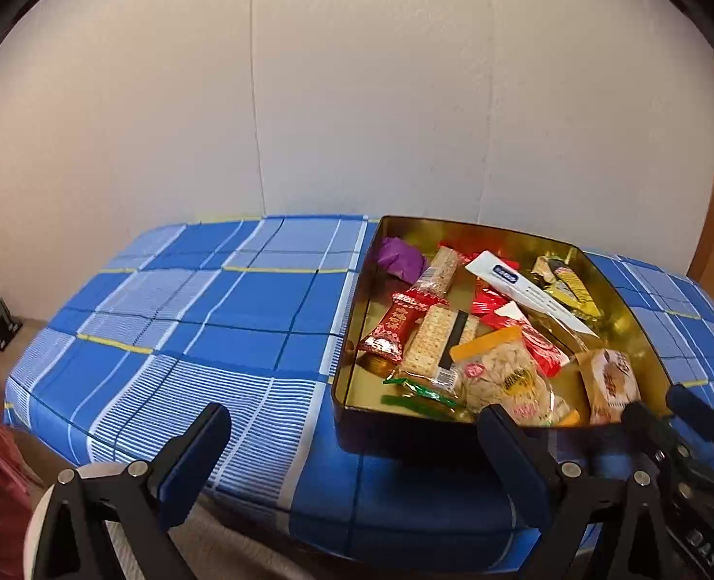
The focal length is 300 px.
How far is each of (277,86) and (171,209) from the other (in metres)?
0.337

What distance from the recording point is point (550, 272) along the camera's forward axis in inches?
12.35

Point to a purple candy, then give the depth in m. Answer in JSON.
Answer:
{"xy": [397, 261], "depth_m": 0.343}

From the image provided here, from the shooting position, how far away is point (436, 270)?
323mm

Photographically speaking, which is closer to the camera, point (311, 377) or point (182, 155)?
point (311, 377)

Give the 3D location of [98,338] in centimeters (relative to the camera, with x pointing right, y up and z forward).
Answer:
(-31.5, -5.0, 25.5)

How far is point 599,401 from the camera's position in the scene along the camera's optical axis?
0.170 metres

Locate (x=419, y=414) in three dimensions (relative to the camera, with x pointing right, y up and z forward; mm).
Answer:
(46, -91, 202)

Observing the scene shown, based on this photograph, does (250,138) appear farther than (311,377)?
Yes

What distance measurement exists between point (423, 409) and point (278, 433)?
0.106 meters

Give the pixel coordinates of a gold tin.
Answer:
[642, 341]

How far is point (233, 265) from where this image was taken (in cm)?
38.5

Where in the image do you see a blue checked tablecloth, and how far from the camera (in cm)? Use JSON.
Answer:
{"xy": [222, 329], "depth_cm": 27.4}

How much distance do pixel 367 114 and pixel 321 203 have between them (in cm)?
18.7

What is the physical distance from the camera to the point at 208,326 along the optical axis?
277 millimetres

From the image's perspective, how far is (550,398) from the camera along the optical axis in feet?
0.579

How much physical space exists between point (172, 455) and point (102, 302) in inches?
16.17

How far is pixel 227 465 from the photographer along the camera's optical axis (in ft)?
0.512

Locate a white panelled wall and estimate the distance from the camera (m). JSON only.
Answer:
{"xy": [357, 102], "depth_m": 0.434}

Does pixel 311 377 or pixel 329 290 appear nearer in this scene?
pixel 311 377

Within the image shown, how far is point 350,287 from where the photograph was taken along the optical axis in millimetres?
332
